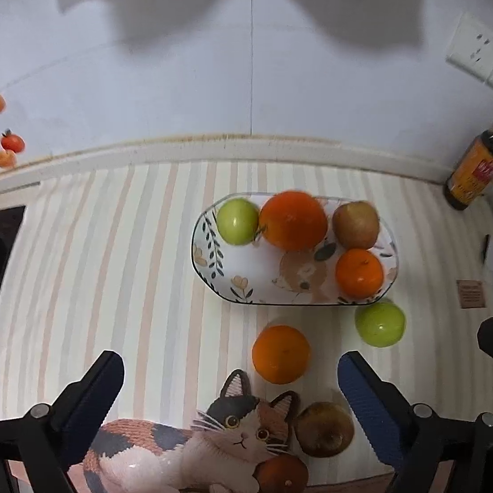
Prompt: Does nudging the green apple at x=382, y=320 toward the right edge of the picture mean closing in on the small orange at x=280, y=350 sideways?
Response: no

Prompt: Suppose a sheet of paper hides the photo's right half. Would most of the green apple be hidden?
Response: yes

